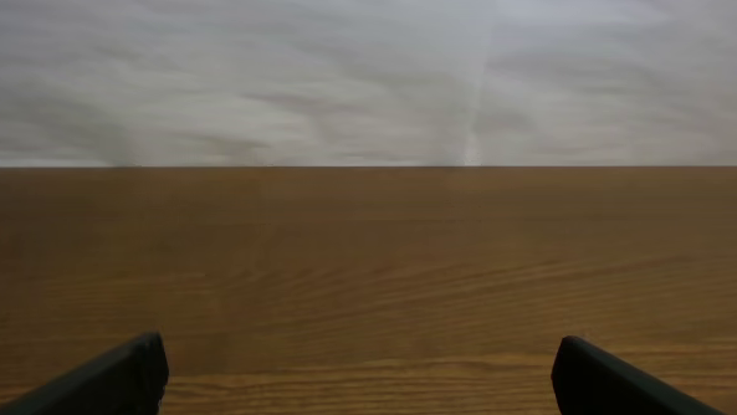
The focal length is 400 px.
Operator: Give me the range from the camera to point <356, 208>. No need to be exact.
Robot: 21 in.
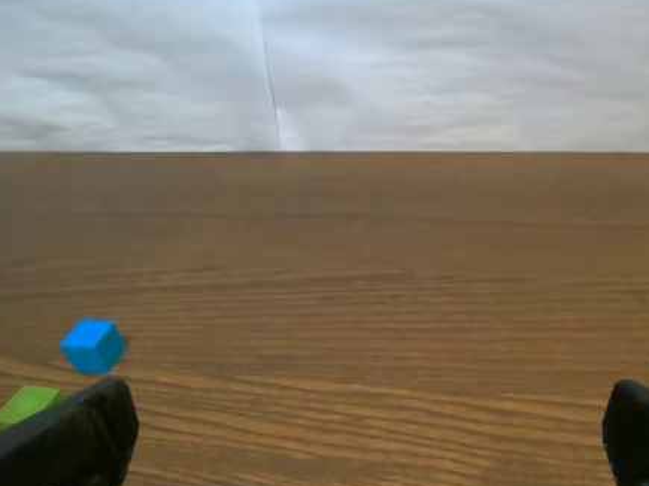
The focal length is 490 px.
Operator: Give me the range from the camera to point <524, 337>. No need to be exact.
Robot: 13 in.
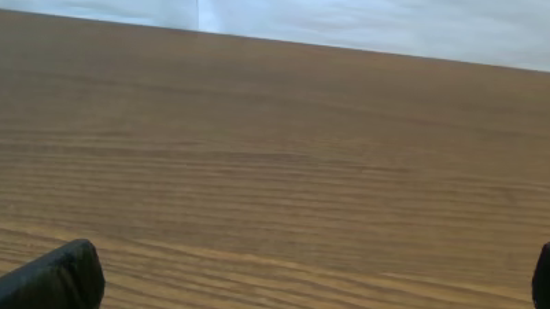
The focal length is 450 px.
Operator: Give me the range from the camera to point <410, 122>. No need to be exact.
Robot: 18 in.
